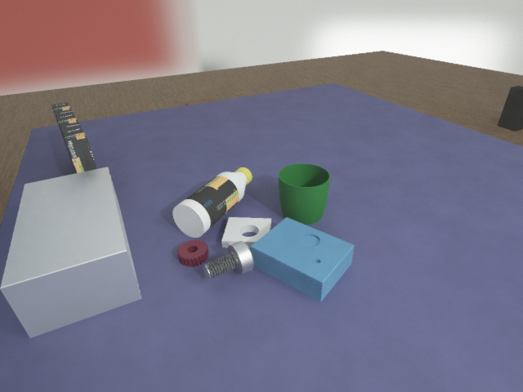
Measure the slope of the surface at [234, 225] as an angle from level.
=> roughly 0 degrees
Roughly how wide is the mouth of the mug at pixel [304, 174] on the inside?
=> roughly 72 mm
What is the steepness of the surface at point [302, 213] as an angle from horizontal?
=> roughly 83 degrees
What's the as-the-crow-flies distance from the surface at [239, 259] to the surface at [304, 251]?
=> roughly 78 mm
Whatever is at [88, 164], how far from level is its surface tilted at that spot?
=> roughly 90 degrees
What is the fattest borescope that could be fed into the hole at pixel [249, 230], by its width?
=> roughly 27 mm
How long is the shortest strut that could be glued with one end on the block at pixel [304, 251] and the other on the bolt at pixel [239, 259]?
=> roughly 5 mm
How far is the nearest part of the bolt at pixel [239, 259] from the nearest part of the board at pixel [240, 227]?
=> roughly 20 mm
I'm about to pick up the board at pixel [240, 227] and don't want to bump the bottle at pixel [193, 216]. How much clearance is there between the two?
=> roughly 8 mm
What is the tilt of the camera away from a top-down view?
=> roughly 58 degrees
